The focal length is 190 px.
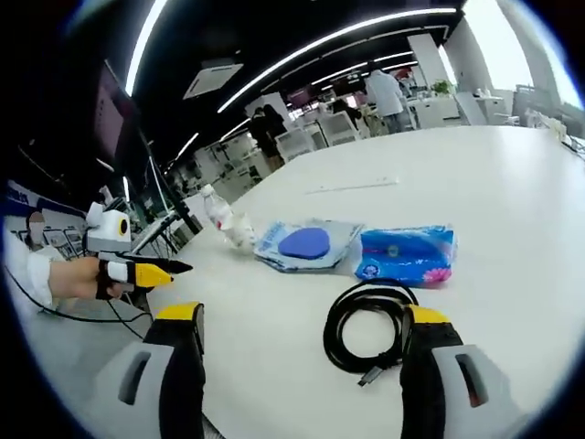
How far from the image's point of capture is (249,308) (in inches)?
11.14

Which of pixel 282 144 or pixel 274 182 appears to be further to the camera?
pixel 282 144

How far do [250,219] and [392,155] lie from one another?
0.529 meters

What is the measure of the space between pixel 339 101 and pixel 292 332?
290.7cm

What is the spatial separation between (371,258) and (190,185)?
19.193 feet

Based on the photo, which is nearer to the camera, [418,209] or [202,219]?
[418,209]

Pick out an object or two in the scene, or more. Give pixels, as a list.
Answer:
- coiled black cable (361, 329)

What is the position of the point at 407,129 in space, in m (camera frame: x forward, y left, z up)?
(2.227, -1.508, 1.343)

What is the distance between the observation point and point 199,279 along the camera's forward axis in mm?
428

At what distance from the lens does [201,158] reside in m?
4.928

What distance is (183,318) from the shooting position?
0.076 m

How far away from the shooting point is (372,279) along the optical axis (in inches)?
8.91

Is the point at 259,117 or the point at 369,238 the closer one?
the point at 369,238

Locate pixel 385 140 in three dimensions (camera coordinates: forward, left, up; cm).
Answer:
(79.7, -39.7, 39.4)

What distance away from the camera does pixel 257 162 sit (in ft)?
14.174

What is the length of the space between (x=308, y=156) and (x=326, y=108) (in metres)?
2.661

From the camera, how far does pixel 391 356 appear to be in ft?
0.446

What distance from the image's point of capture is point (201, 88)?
2447 millimetres
